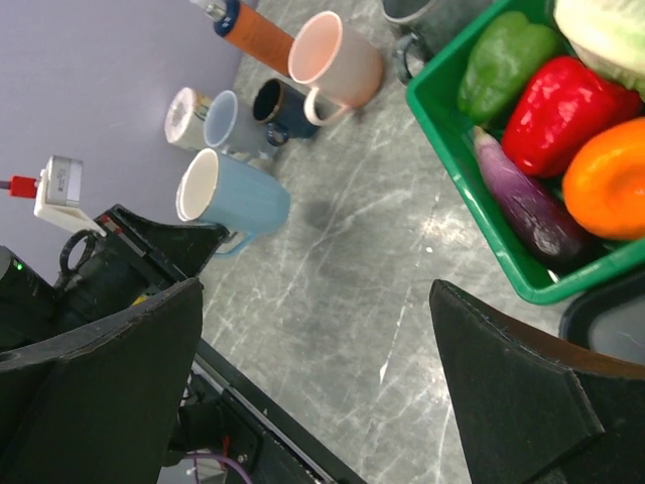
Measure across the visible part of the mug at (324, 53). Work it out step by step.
Physical size ≈ 11.7 cm
Endpoints: (307, 22), (355, 107)
Size in the image = sqrt((355 - 307)^2 + (107 - 22)^2) = 98 px
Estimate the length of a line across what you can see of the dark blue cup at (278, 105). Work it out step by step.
Physical size ≈ 8.2 cm
Endpoints: (268, 81), (292, 138)
Size in the image = sqrt((292 - 268)^2 + (138 - 81)^2) = 62 px
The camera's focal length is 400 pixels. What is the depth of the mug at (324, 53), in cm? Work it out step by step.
Distance from the camera = focal length * physical size / size in the image = 400 * 11.7 / 98 = 47.8 cm
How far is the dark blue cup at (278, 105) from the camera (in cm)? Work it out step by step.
Distance from the camera = focal length * physical size / size in the image = 400 * 8.2 / 62 = 52.9 cm
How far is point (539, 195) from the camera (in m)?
0.310
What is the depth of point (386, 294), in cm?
44.1
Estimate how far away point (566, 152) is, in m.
0.294
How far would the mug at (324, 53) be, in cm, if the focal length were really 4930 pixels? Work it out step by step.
Distance from the camera = focal length * physical size / size in the image = 4930 * 11.7 / 98 = 588.6 cm
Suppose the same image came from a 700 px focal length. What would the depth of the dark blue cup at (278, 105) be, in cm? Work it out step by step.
Distance from the camera = focal length * physical size / size in the image = 700 * 8.2 / 62 = 92.6 cm
